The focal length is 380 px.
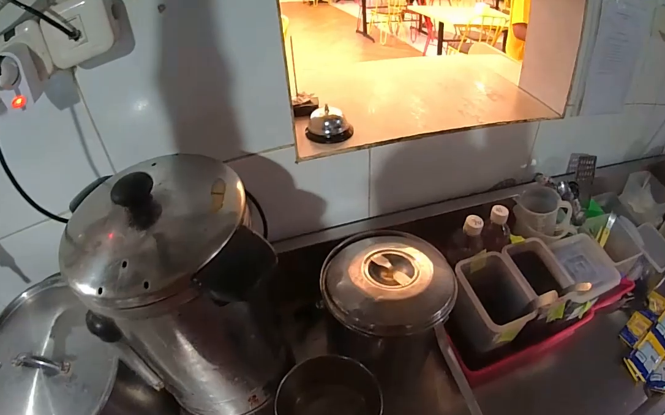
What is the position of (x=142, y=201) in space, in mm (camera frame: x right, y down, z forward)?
(-184, -10, 337)

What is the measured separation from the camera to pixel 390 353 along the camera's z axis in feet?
1.920

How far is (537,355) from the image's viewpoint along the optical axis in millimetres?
616

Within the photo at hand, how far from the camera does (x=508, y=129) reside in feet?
2.277

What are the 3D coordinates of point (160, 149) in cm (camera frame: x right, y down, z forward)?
(-24.7, -9.0, 50.7)

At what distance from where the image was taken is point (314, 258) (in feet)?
2.529

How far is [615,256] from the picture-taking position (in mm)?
737

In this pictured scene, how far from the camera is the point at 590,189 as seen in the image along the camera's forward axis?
0.787 m

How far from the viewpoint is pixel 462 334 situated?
62.4 centimetres

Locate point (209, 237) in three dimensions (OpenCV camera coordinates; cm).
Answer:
(-11.6, 2.7, 34.4)

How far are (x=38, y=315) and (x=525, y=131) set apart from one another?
0.969 meters

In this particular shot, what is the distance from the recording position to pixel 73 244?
0.359m

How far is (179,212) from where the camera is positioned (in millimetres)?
461

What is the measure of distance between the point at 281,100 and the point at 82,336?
0.450m

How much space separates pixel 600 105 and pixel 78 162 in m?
1.060
